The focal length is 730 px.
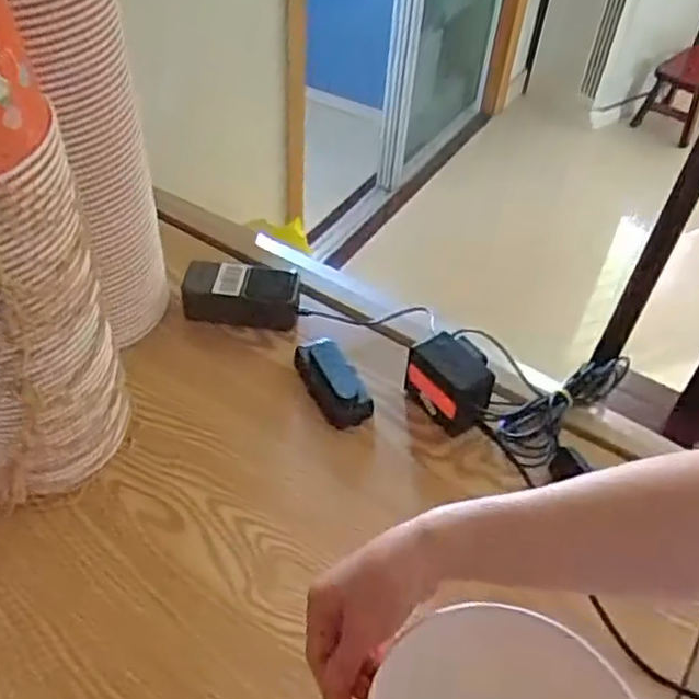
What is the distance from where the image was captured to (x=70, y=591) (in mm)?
609

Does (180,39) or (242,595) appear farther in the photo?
(180,39)

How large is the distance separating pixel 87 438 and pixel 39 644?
167 millimetres

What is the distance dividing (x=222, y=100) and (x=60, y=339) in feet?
4.88

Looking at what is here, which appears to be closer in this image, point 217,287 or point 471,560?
point 471,560

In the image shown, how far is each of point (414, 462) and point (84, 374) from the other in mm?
327

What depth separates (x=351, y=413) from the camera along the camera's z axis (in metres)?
0.75

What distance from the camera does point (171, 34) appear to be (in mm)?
1620

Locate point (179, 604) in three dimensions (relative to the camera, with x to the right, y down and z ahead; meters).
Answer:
(-0.144, 0.212, 0.615)

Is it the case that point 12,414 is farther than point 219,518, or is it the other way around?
point 219,518

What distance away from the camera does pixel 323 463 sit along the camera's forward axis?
0.72m

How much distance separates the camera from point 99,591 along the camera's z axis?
0.61 m

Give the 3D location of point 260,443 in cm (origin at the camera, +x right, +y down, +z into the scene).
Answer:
(-9.1, 9.3, 73.4)

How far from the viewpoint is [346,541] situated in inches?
26.20

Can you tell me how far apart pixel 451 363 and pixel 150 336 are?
331mm

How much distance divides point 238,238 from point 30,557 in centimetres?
48.4

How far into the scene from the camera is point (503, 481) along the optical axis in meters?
0.73

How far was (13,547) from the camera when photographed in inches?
24.80

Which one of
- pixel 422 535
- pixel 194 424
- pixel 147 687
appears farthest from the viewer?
pixel 194 424

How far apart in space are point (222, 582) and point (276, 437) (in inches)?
6.21

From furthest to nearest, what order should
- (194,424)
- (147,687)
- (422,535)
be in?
1. (194,424)
2. (147,687)
3. (422,535)

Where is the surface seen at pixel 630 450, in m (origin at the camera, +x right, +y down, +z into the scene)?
(0.274, 0.099, 0.759)

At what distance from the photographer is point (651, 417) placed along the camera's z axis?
1.33 meters
